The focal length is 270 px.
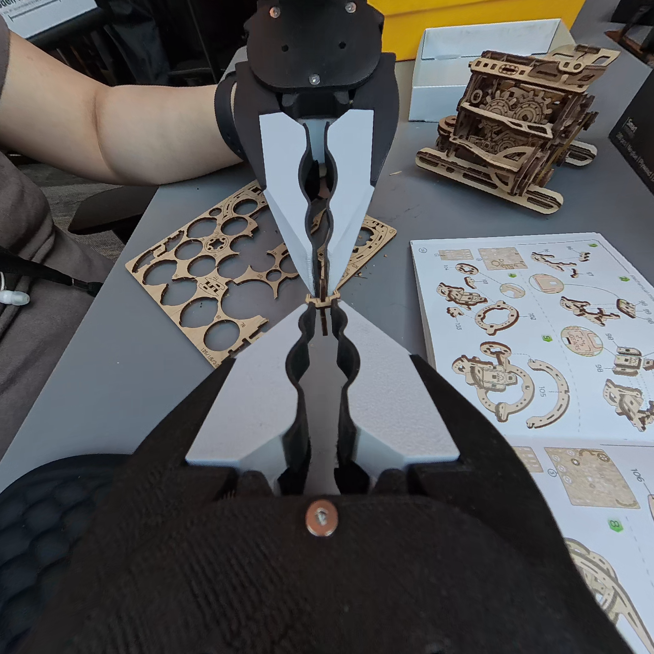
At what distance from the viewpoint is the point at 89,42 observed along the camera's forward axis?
87.8cm

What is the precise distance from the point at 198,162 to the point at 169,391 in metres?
0.246

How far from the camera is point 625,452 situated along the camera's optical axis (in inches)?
5.42

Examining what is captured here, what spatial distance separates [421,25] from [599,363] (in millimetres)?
497

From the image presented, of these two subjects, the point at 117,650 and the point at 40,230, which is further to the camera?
the point at 40,230

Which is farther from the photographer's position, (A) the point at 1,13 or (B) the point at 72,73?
(A) the point at 1,13

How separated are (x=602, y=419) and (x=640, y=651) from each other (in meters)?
0.088

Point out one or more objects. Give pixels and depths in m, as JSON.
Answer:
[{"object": "finished wooden model", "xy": [509, 120], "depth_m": 0.208}]

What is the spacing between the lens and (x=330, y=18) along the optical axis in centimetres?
14.6

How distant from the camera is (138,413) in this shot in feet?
0.593

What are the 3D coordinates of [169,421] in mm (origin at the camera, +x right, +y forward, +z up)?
(-42, 73, -25)

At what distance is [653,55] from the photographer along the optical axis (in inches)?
13.53

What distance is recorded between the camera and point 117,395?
18.8 cm

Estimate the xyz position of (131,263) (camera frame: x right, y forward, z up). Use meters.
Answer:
(-0.175, 0.245, 0.057)

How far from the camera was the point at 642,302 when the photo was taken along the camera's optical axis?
0.552 feet

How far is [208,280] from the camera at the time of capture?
0.227 metres

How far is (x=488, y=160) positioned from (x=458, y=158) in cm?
3.8

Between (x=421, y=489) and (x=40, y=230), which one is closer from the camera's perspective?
(x=421, y=489)
